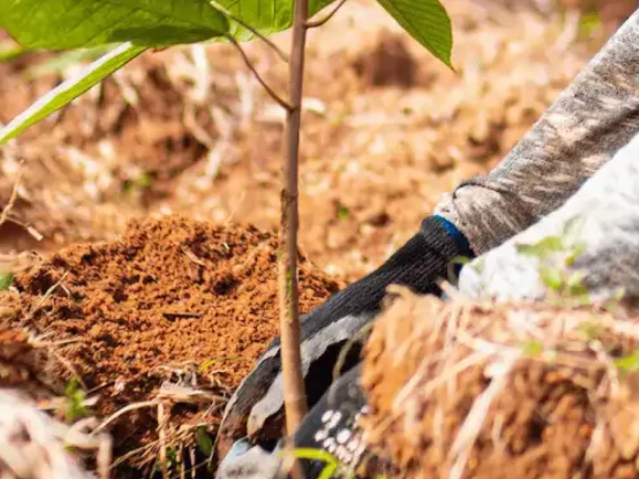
The estimated depth of the black glove at pixel (x=341, y=332) from the camera is 5.7 ft.
